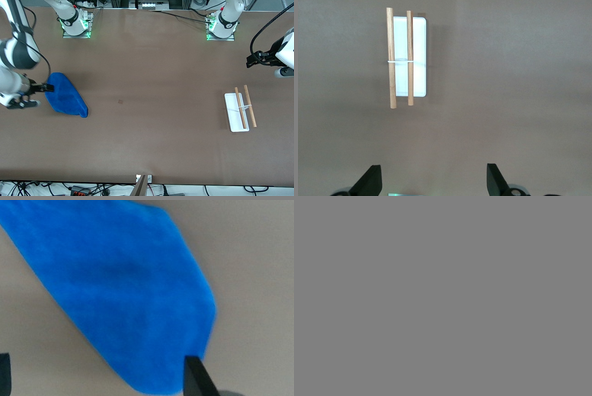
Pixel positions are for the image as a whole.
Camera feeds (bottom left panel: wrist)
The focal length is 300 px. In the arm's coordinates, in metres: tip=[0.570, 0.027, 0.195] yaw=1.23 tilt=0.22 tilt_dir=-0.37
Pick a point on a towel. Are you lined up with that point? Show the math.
Towel: at (102, 276)
Where the gripper would land: (109, 250)
Offset right in the image ≈ -0.009 m
Offset up in the image ≈ -0.033 m
Image right, in the arm's axes = (cos(yaw), sin(yaw)) = (cos(1.23), sin(1.23)) = (0.334, 0.942)
Image up, in the arm's axes = (-sin(yaw), cos(yaw)) = (-0.942, 0.334)
Move = offset right · image right + offset up · image up = -0.009 · (0.334, 0.942) + (-0.033) · (-0.942, 0.334) = (0.028, -0.019) m
Goal = tip + move = (0.570, 0.027) + (0.028, -0.019) = (0.598, 0.008) m
Distance to move = √(0.028² + (-0.019)²) = 0.034 m
Lined up (within 0.02 m)? 0.034 ≥ 0.02, so no
